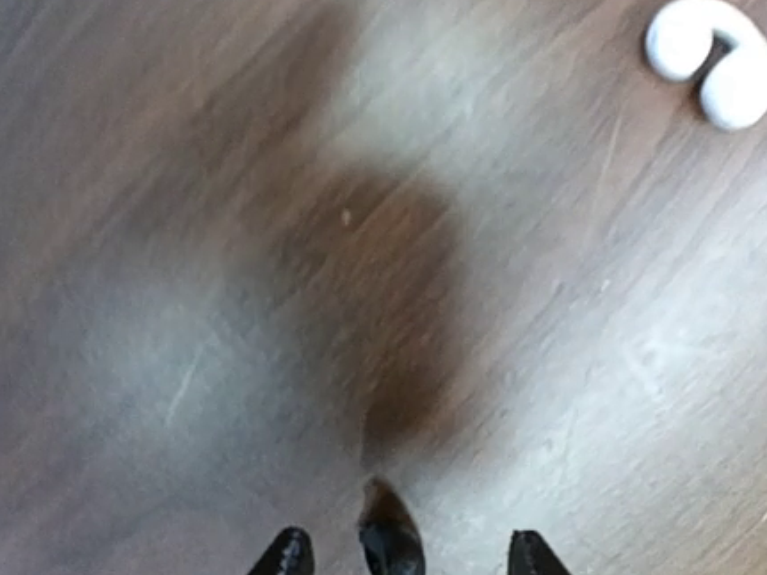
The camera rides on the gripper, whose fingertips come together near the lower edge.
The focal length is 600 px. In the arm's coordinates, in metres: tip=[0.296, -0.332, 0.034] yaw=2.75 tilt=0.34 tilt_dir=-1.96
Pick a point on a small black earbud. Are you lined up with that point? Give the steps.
Small black earbud: pixel (395, 568)
Spot straight below the gripper: (409, 488)
Gap right in the image ≈ -0.003 m
Gap up in the image ≈ -0.019 m
Image right, in the arm's axes = (cos(yaw), sin(yaw)) = (cos(2.75), sin(2.75)) = (-0.924, 0.382)
Image up, in the arm's axes = (-sin(yaw), cos(yaw)) = (-0.382, -0.924)
Move = gap right · image right + gap up · image up = -0.003 · (-0.924, 0.382) + (-0.019) · (-0.382, -0.924) = (0.010, 0.016) m
Target = tip + move = (0.296, -0.332) + (0.010, 0.016) = (0.306, -0.316) m
Distance to move = √(0.010² + 0.016²) = 0.019 m
Lined up (within 0.02 m)? 0.019 < 0.02, so yes
